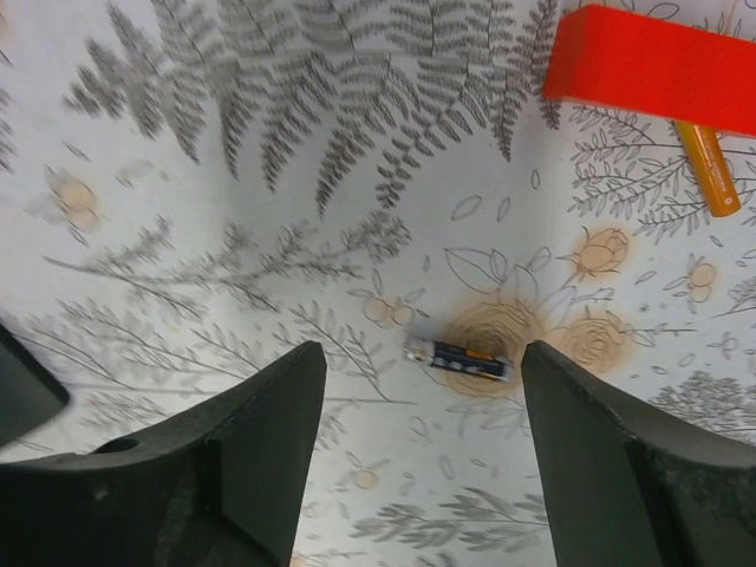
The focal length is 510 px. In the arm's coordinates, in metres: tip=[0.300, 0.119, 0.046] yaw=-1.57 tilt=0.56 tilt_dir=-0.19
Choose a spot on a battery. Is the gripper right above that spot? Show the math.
Battery: at (447, 357)
Where the gripper would land: (409, 302)
Error right in the picture ≈ 0.013 m
Error up in the picture ≈ -0.020 m
Picture right, in the arm's axes = (cos(yaw), sin(yaw)) = (cos(-1.57), sin(-1.57)) = (0.001, -1.000)
Picture up, in the arm's axes = (-sin(yaw), cos(yaw)) = (1.000, 0.001)
Move = error right * picture right + error up * picture up = 0.013 * (0.001, -1.000) + (-0.020) * (1.000, 0.001) = (-0.020, -0.013) m
New position = tip + move = (0.300, 0.119) + (-0.020, -0.013) = (0.280, 0.106) m
Length of the move = sqrt((-0.020)^2 + (-0.013)^2) = 0.024 m
Lined up (within 0.02 m)? 0.024 >= 0.02, so no
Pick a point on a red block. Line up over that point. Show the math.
Red block: at (640, 64)
Where the gripper would land: (409, 302)
Error right in the picture ≈ 0.066 m
Error up in the picture ≈ 0.080 m
Picture right, in the arm's axes = (cos(yaw), sin(yaw)) = (cos(-1.57), sin(-1.57)) = (0.001, -1.000)
Picture up, in the arm's axes = (-sin(yaw), cos(yaw)) = (1.000, 0.001)
Move = error right * picture right + error up * picture up = 0.066 * (0.001, -1.000) + 0.080 * (1.000, 0.001) = (0.080, -0.066) m
New position = tip + move = (0.300, 0.119) + (0.080, -0.066) = (0.380, 0.053) m
Length of the move = sqrt(0.080^2 + (-0.066)^2) = 0.104 m
Lined up already (within 0.02 m)? 0.104 >= 0.02, so no
